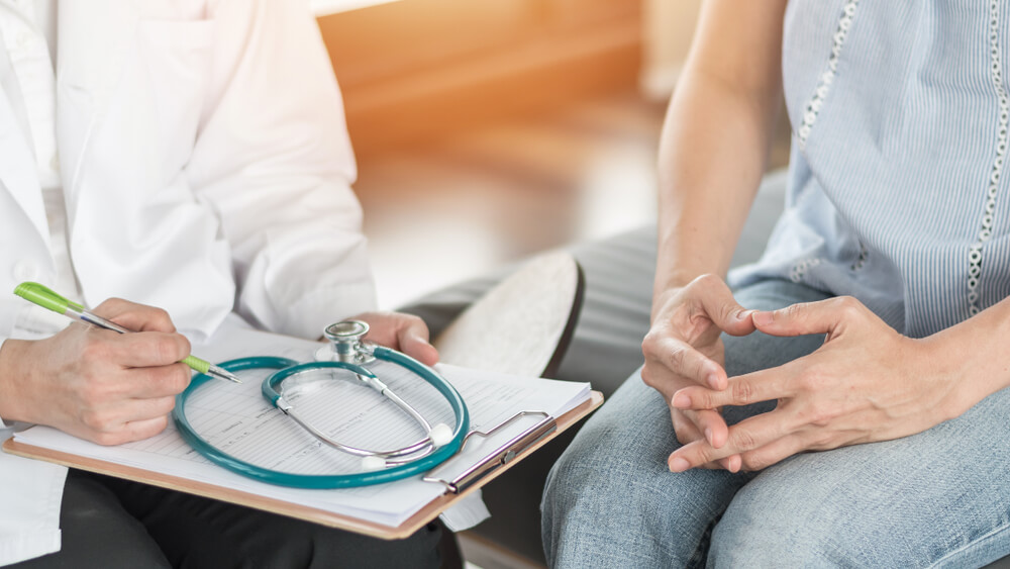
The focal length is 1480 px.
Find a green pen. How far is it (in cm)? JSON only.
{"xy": [97, 320], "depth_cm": 85.0}
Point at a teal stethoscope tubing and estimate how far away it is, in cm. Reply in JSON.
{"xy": [323, 479], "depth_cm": 77.7}
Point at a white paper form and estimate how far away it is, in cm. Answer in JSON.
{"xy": [334, 416], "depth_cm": 86.4}
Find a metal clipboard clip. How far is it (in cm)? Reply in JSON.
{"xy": [497, 453], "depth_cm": 81.1}
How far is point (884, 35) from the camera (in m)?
0.971
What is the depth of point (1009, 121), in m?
0.933
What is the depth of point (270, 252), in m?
1.077
